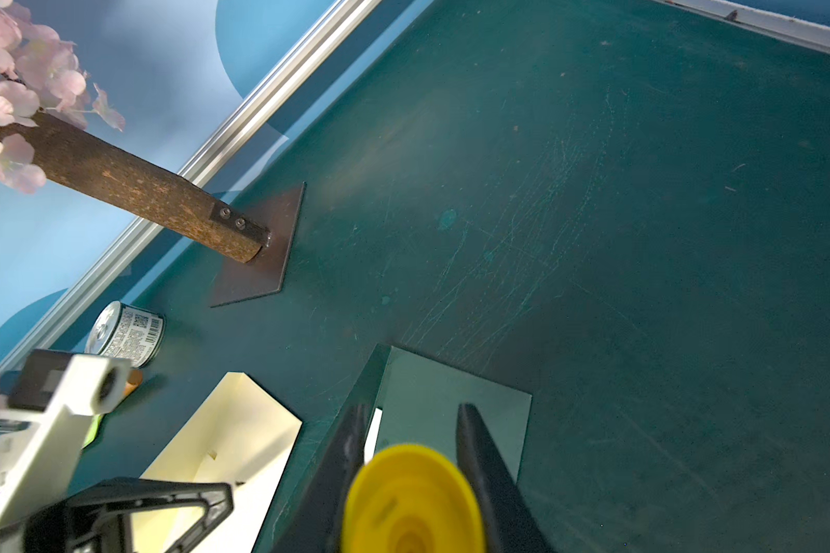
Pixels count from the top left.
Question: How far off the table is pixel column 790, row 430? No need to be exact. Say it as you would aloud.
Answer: Zero centimetres.

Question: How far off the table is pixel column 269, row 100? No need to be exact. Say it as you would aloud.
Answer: Seven centimetres.

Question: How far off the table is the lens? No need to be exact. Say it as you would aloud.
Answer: Twenty-five centimetres.

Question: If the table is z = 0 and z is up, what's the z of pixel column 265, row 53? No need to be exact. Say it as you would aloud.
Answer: Ten centimetres.

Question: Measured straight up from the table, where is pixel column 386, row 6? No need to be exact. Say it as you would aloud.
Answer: Four centimetres.

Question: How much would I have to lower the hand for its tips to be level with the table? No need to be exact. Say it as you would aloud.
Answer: Fifteen centimetres.

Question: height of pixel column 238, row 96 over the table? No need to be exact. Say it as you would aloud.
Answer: Nine centimetres.

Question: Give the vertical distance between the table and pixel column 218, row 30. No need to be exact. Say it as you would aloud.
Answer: Sixteen centimetres.

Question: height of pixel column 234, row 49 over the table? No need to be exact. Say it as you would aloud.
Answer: Thirteen centimetres.

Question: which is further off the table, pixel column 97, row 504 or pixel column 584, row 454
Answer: Pixel column 97, row 504.

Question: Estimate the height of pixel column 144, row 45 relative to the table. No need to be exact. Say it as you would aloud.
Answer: Twenty centimetres.

